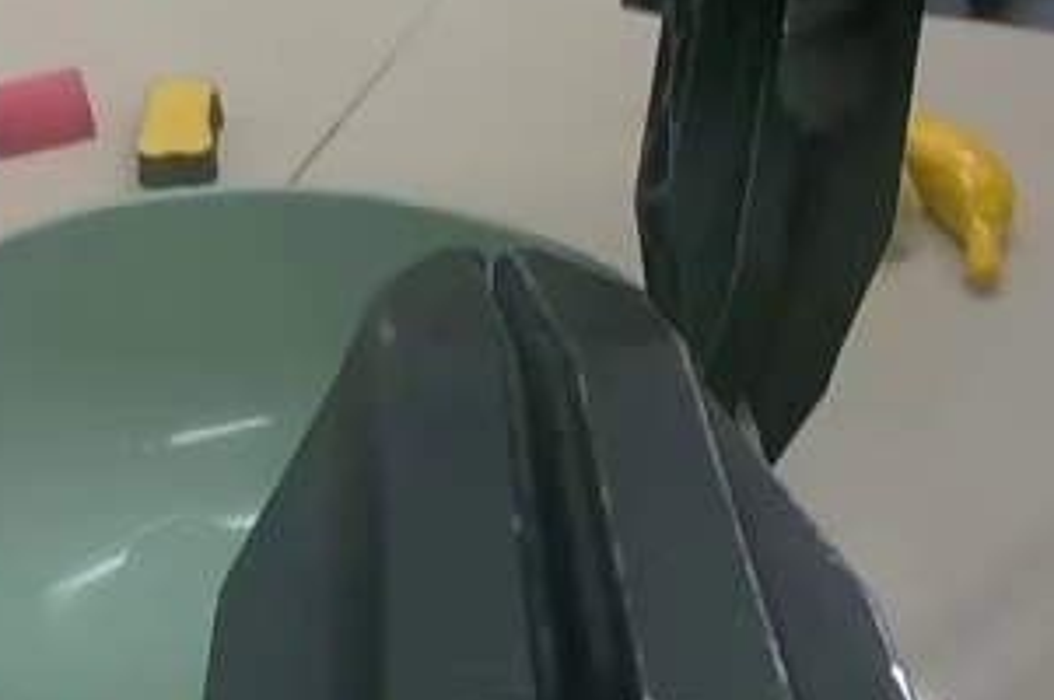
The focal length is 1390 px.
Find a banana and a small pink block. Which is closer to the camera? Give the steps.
Banana: at (961, 173), depth ~ 56.6 cm
Small pink block: at (40, 110), depth ~ 64.5 cm
Depths: 56.6 < 64.5
Answer: banana
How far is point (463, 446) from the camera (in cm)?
6.8
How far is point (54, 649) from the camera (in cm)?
18.7
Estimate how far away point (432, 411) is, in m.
0.070
